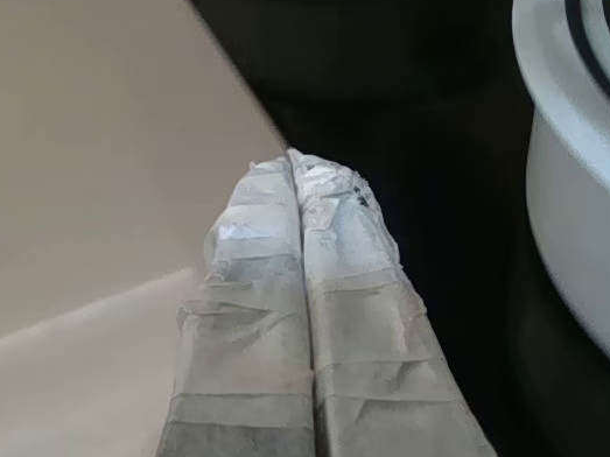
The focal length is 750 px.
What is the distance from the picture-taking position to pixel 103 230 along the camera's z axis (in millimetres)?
434

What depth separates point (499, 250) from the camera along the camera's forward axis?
0.395m

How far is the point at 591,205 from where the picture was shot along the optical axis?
1.003 feet

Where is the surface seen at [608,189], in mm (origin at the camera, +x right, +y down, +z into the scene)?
(111, -15, 286)

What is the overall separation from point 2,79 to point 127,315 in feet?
0.900

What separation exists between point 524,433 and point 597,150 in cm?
12.0

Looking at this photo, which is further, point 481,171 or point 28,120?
point 28,120

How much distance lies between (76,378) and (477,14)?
372mm

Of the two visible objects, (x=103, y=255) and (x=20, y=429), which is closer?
(x=20, y=429)

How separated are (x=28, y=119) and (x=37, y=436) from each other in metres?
0.260

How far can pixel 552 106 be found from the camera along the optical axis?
30.7cm

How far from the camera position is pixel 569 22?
34.1cm

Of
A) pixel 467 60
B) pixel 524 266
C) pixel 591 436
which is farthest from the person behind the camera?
pixel 467 60

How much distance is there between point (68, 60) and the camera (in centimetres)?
56.4

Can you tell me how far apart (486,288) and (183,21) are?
33.2cm

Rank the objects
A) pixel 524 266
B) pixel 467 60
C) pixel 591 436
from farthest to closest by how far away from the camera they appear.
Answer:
pixel 467 60, pixel 524 266, pixel 591 436

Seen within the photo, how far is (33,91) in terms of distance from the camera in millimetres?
541

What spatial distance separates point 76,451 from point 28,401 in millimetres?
42

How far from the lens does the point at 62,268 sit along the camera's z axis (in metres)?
0.417

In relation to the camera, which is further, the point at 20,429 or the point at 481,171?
the point at 481,171

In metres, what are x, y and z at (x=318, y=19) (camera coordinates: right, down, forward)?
(0.009, -0.156, 0.560)

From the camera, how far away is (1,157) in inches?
19.42

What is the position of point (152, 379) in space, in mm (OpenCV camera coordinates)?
(-74, 73, 358)
